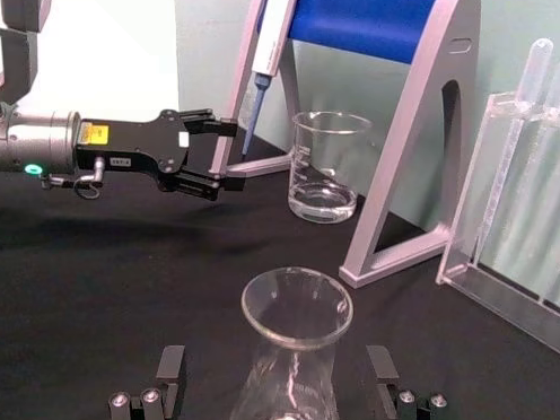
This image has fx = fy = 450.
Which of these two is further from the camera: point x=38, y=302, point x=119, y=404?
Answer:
point x=38, y=302
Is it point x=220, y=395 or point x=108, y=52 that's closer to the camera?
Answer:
point x=220, y=395
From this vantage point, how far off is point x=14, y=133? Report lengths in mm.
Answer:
about 349 millimetres
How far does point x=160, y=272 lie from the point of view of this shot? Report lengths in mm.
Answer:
about 426 millimetres
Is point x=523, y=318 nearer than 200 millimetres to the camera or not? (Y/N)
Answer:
N
